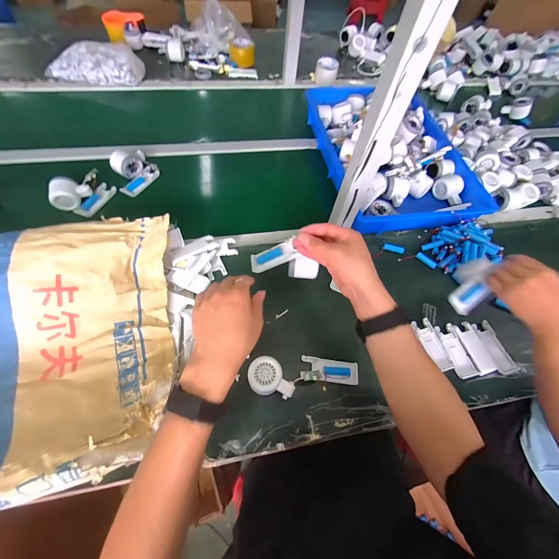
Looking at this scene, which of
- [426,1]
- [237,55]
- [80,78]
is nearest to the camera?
[426,1]

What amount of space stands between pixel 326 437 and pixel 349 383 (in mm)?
99

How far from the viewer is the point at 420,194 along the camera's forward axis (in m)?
0.73

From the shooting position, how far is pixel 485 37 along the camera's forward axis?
4.146 feet

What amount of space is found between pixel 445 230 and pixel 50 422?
33.50 inches

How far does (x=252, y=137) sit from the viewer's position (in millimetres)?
1072

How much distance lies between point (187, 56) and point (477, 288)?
1.32 metres

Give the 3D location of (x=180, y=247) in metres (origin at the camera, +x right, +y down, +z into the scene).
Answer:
(-0.211, -0.069, 0.568)

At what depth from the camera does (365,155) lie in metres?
0.45

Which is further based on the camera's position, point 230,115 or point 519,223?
point 230,115

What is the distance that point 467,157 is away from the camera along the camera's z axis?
788 mm

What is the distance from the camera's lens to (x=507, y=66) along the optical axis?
3.958 feet

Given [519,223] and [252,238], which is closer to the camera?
[252,238]

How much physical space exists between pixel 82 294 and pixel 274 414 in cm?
38.4

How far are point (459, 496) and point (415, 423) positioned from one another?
0.08 metres

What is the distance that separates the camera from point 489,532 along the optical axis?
0.844 ft

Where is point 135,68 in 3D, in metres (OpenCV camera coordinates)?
(-0.492, -0.723, 0.910)

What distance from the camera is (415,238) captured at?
676 millimetres

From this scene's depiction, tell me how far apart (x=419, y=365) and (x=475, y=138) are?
876mm

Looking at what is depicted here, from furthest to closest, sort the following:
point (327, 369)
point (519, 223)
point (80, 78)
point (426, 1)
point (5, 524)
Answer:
1. point (80, 78)
2. point (519, 223)
3. point (5, 524)
4. point (327, 369)
5. point (426, 1)

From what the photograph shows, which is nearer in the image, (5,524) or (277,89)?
(5,524)

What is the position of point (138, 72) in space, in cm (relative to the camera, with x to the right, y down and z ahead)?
(-48.6, -71.6, 92.1)

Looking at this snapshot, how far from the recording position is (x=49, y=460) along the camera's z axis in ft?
1.10
